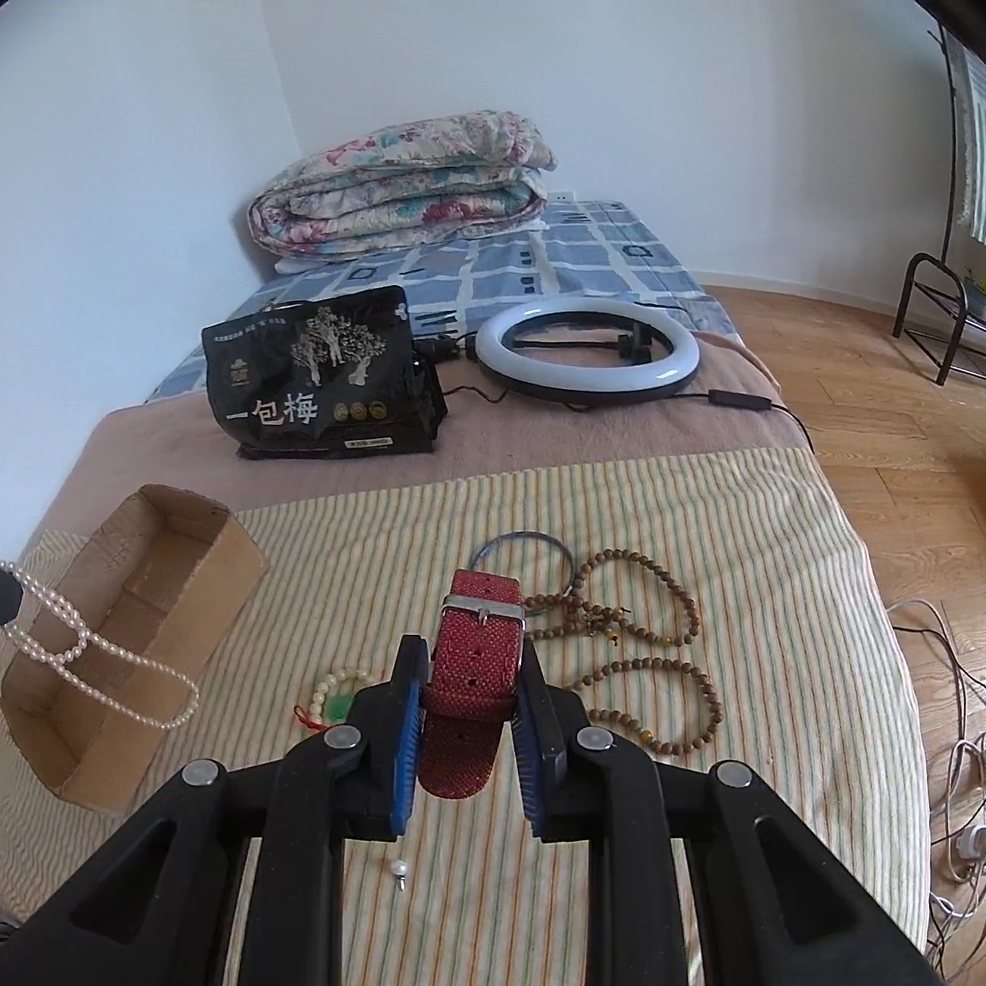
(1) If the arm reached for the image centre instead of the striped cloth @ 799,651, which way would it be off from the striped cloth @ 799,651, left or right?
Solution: left
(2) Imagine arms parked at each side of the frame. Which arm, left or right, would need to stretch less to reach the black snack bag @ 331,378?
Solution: left
